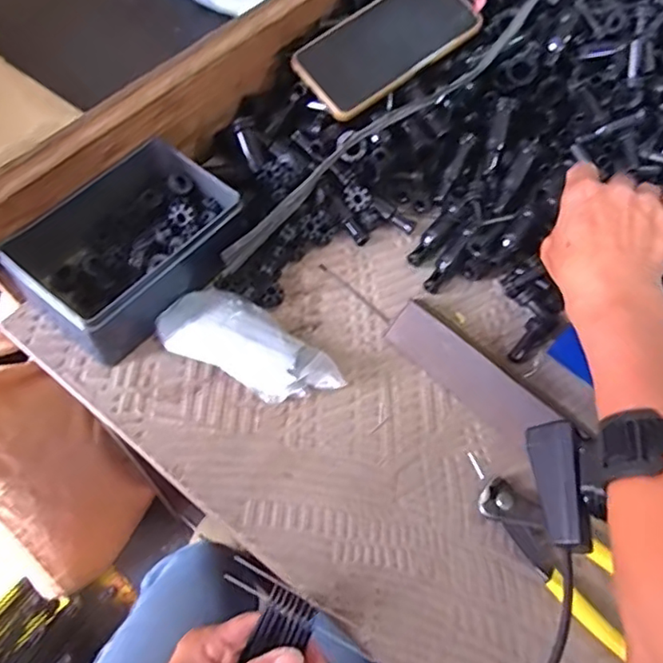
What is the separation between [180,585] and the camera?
54.9 centimetres

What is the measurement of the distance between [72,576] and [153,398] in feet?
2.256

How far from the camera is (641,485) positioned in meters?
0.285

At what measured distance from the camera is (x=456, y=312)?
0.463m

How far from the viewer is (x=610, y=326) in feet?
1.086

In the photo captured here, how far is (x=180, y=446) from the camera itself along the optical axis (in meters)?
0.391

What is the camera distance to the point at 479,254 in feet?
1.530

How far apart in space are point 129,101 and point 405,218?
0.233 metres

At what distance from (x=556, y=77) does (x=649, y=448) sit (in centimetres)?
34.1

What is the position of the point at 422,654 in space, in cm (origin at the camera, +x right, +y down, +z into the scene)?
(5.3, 18.8, 34.7)

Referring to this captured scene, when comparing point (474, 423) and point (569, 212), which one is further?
point (474, 423)

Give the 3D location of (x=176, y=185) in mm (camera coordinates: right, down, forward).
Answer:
(-121, -114, 448)

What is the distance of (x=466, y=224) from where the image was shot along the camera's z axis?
0.483 meters

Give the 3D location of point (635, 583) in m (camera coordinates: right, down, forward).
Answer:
(0.141, 0.116, 0.275)

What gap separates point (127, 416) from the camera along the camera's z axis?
39.7 cm

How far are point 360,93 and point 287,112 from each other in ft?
0.221

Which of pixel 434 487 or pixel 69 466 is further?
pixel 69 466

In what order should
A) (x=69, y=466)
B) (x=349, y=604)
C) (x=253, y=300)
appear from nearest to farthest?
(x=349, y=604), (x=253, y=300), (x=69, y=466)

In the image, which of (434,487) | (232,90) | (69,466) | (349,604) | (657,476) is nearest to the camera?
(657,476)

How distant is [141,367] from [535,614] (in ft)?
0.994

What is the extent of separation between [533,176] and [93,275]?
36.7cm

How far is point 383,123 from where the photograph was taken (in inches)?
18.94

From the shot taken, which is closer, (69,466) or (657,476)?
(657,476)
